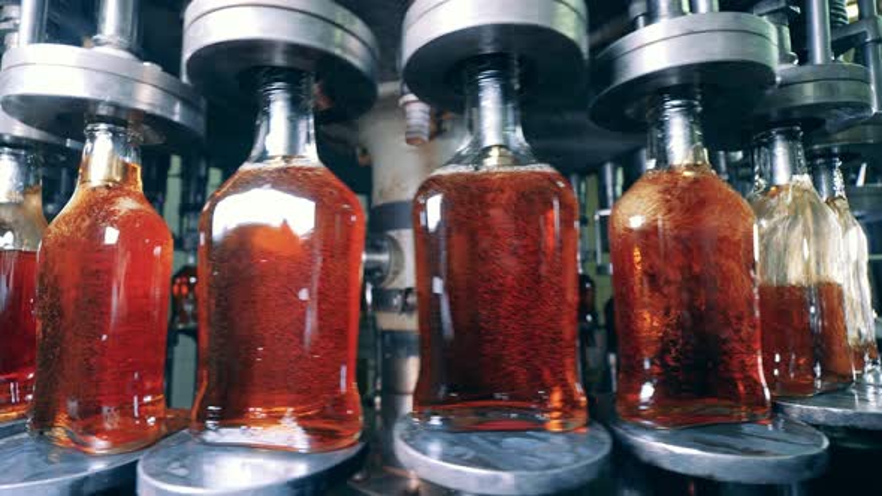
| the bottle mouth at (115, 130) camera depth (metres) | 0.41 |
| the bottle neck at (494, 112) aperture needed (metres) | 0.03 |
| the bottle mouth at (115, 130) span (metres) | 0.04 |
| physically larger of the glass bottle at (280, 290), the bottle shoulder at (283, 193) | glass bottle |
